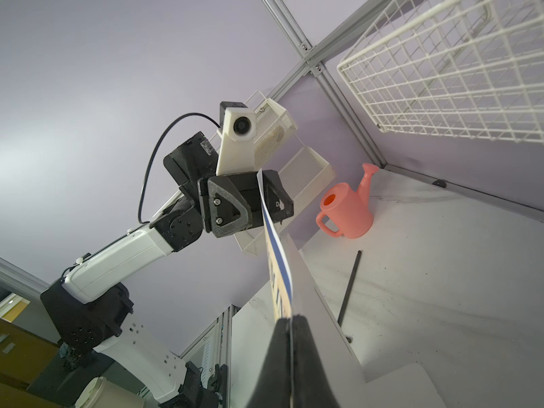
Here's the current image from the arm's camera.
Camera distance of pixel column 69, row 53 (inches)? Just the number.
22.9

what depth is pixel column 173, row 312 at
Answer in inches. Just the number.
33.0

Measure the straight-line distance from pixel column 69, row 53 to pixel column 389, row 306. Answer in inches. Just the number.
35.2

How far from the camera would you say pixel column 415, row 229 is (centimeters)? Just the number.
49.1

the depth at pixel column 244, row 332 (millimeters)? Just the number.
721

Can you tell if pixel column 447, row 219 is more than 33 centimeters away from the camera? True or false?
true

